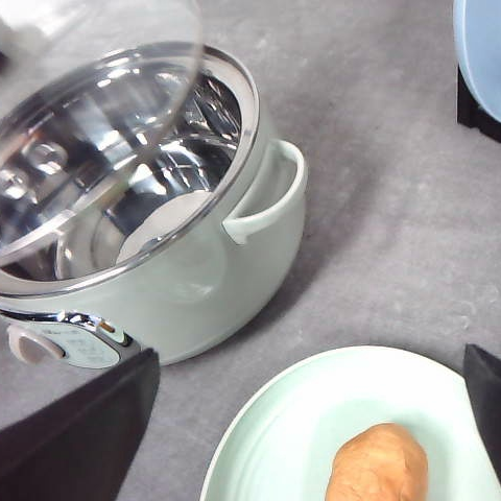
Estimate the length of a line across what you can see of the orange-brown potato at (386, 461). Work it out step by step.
True size ~ 5.2 cm
Edges: (333, 461), (427, 461)
Apparent size = 427 - 333 = 94 px
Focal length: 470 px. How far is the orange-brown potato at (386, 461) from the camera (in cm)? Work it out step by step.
Distance from the camera = focal length * true size / apparent size = 470 * 5.2 / 94 = 26.0 cm
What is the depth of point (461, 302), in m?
0.351
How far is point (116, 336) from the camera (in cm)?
30.3
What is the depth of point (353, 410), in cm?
32.1
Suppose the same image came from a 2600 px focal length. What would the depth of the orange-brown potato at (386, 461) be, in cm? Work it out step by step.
Distance from the camera = focal length * true size / apparent size = 2600 * 5.2 / 94 = 143.8 cm
